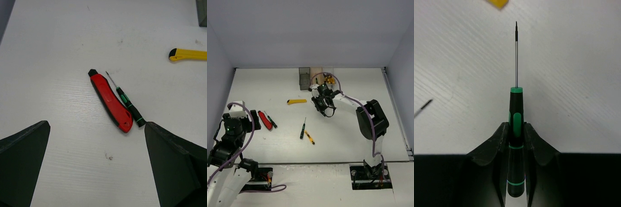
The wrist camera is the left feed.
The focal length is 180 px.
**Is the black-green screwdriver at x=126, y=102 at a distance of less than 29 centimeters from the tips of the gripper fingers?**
yes

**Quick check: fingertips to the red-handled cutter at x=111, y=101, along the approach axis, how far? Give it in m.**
0.15 meters

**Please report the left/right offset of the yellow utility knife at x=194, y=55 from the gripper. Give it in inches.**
right by 9 inches

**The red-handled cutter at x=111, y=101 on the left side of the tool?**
no

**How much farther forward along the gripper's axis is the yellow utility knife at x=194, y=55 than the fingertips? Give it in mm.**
270 millimeters

